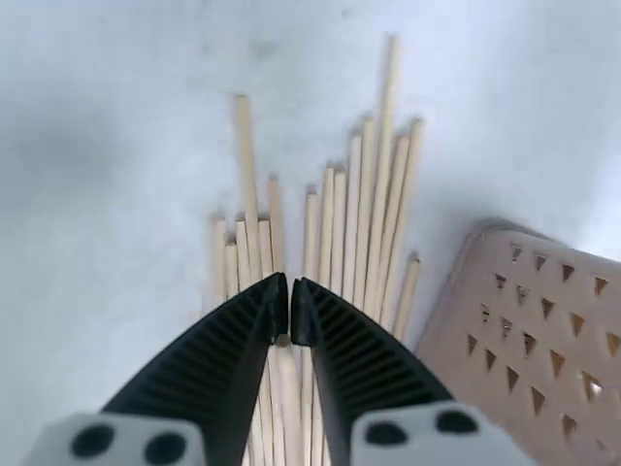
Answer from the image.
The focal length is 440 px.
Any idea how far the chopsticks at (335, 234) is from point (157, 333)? My estimate is 10.0 cm.
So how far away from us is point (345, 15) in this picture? Around 20.0 cm.
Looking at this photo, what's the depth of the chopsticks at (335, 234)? 22.1 cm or so.
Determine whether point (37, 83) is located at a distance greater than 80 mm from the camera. yes
